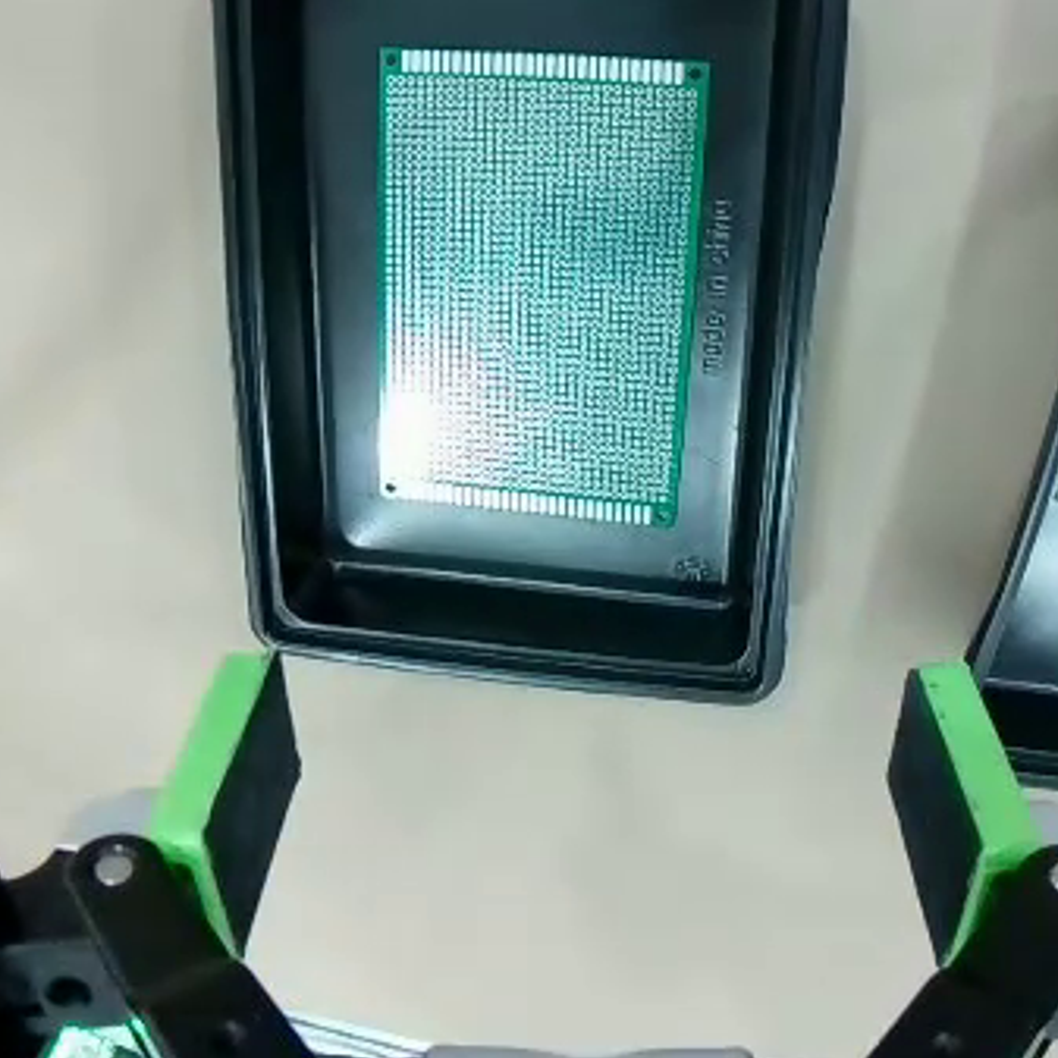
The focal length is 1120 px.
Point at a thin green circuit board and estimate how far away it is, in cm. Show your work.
Pixel: (538, 171)
Edges: (516, 510), (546, 52)
Apparent size = √((546 - 516)² + (510 - 52)²) = 459 px
Real size ≈ 11.9 cm
Distance = focal length × real size / apparent size = 1120 × 11.9 / 459 = 29.0 cm
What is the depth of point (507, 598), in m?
0.299
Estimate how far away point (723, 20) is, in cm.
25.0
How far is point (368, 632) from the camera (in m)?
0.286
